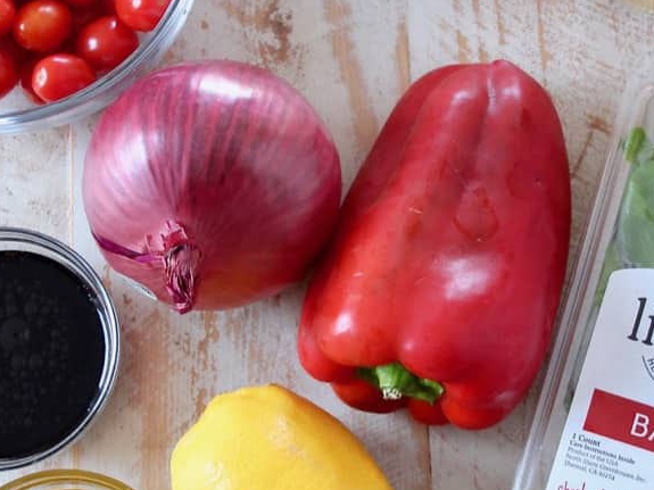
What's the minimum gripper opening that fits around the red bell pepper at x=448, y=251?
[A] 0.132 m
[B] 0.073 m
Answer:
[B] 0.073 m
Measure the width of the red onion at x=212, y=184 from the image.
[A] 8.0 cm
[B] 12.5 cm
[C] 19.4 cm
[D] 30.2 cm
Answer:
[A] 8.0 cm
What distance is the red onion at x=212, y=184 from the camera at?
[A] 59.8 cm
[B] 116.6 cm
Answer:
[A] 59.8 cm
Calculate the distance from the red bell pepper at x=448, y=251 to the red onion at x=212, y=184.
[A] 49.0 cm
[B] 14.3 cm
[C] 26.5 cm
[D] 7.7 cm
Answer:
[D] 7.7 cm
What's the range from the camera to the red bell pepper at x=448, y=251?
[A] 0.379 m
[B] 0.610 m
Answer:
[B] 0.610 m
